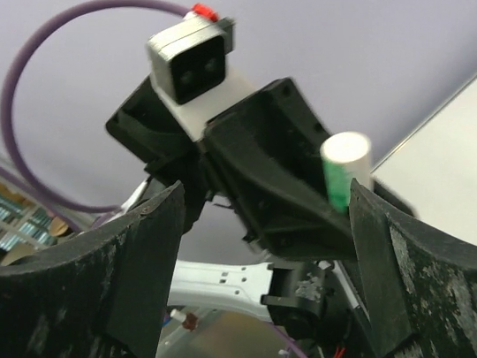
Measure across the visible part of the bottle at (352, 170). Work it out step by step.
True size ≈ 2.4 cm
Edges: (324, 175), (370, 167)
Apparent size = √((370 − 324)² + (175 − 167)²) = 47 px
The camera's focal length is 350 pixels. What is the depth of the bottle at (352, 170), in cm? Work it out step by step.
Distance from the camera = focal length × true size ÷ apparent size = 350 × 2.4 ÷ 47 = 17.9 cm
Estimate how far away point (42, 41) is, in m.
0.546
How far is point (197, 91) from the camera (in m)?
0.222
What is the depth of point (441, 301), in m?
0.067
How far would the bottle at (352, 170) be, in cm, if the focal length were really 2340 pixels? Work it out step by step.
Distance from the camera = focal length × true size ÷ apparent size = 2340 × 2.4 ÷ 47 = 119.5 cm
